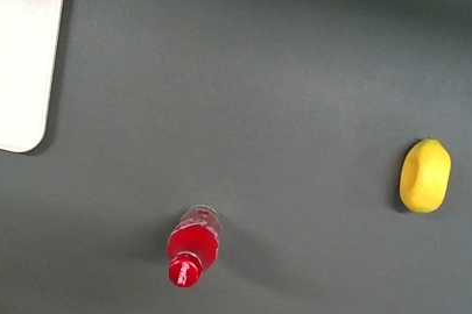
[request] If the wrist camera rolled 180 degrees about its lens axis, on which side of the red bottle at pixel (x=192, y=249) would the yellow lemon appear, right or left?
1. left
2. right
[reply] 1. left
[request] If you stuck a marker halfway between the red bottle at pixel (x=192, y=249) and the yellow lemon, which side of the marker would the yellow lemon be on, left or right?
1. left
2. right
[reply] 2. right
